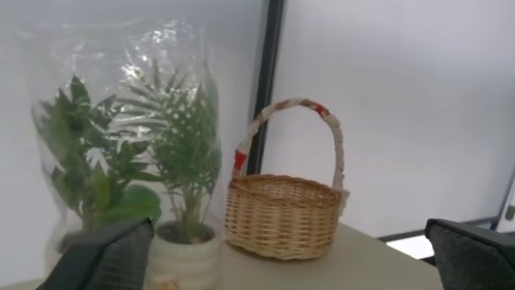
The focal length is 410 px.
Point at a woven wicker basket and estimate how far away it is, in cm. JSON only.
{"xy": [279, 215], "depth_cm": 62.1}
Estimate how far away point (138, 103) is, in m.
0.466
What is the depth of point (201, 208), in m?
0.539
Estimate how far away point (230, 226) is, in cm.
66.7
